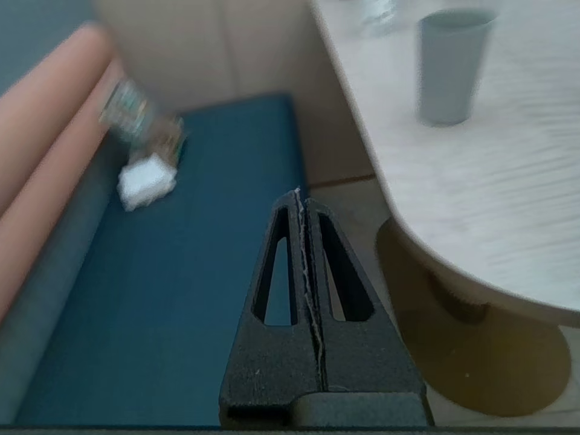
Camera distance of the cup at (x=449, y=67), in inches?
17.4 inches from the camera.

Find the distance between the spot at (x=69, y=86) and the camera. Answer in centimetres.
Approximately 82.9 centimetres.

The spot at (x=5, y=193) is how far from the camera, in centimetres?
58.8 centimetres, roughly.

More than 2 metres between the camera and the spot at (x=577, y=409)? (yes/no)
no

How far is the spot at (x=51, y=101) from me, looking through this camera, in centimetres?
Maybe 75.7 centimetres.

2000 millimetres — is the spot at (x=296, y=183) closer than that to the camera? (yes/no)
yes

